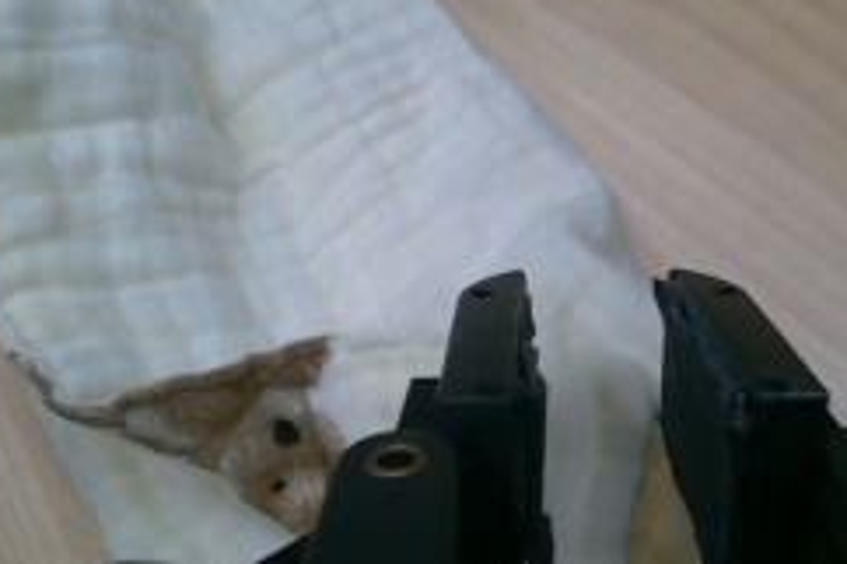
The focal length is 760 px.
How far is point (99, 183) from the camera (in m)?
0.152
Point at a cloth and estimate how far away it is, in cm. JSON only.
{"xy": [257, 166], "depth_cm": 16.9}
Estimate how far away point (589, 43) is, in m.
0.191
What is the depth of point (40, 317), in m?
0.127
